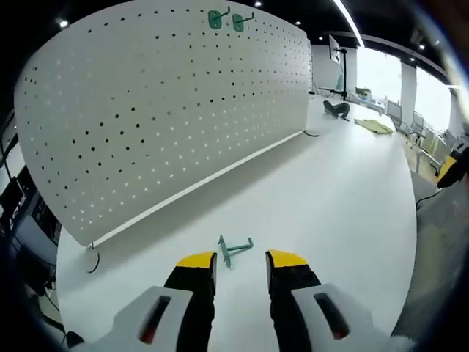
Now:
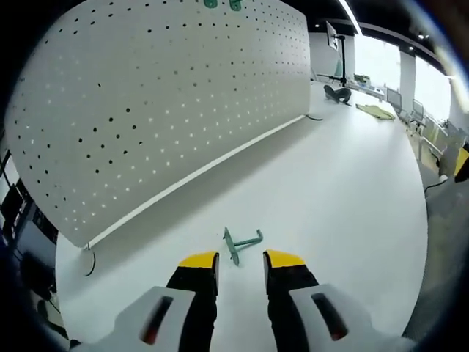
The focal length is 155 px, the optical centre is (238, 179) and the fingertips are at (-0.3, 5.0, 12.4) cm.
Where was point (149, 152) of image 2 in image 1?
[154, 164]
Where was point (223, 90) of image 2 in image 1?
[223, 109]
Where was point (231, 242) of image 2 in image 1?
[225, 247]
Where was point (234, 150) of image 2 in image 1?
[232, 165]
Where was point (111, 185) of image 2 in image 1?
[119, 191]
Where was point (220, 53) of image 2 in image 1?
[222, 74]
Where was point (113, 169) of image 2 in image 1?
[121, 176]
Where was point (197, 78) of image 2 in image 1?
[199, 98]
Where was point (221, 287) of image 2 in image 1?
[219, 287]
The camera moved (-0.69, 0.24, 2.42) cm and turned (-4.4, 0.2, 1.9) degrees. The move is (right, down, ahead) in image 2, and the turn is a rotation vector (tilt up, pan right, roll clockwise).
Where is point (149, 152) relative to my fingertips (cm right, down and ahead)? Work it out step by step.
Match in image 1: (154, 164)
Lens distortion: too large to triangulate
Estimated depth ≈ 19.6 cm
Right of the camera ≈ -12.8 cm
Down from the camera ≈ -3.8 cm
From the fingertips = (right, down, depth) − fingertips = (-12.8, -3.8, 19.6) − (-0.3, 5.0, 12.4) = (-12.5, -8.8, 7.2) cm
Would closing now pinch that exact spot? no
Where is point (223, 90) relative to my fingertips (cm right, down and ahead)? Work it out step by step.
Match in image 1: (223, 109)
Lens distortion: too large to triangulate
Estimated depth ≈ 22.9 cm
Right of the camera ≈ -2.5 cm
Down from the camera ≈ -14.9 cm
From the fingertips = (right, down, depth) − fingertips = (-2.5, -14.9, 22.9) − (-0.3, 5.0, 12.4) = (-2.2, -19.9, 10.5) cm
Would closing now pinch that exact spot? no
